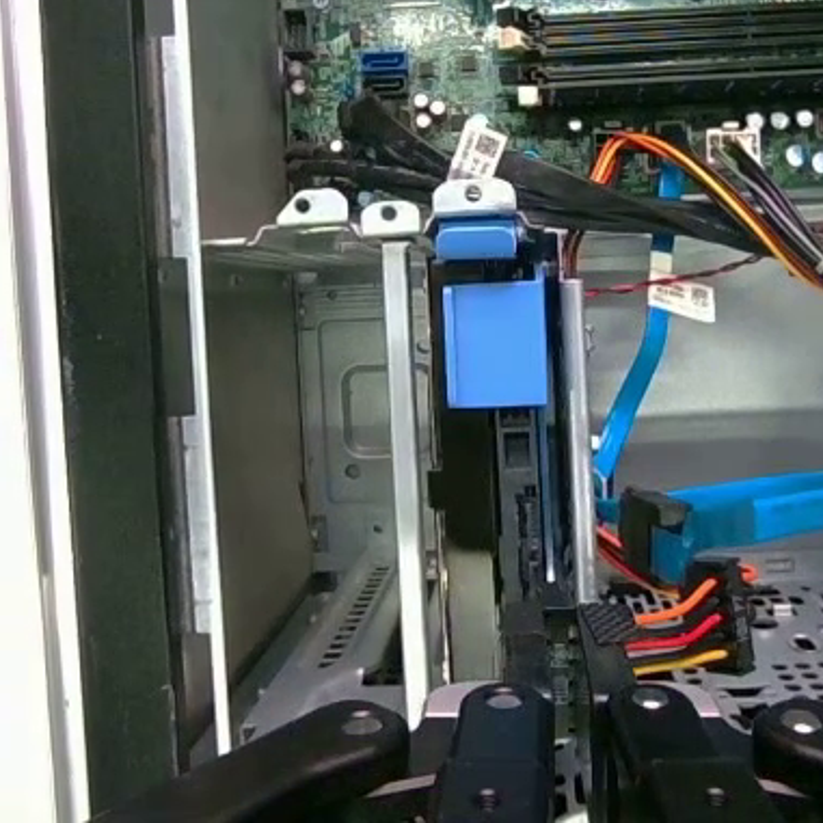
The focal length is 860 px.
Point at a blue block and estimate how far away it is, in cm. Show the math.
Position in the image: (495, 320)
Edge pixels: (494, 283), (498, 406)
Apparent span = sqrt((498 - 494)^2 + (406 - 283)^2) = 123 px
Physical span: about 2.6 cm
Distance from the camera = focal length * physical span / apparent span = 860 * 2.6 / 123 = 18.2 cm
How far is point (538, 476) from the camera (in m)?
0.187
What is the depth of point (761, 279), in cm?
33.6
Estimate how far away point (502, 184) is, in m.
0.179
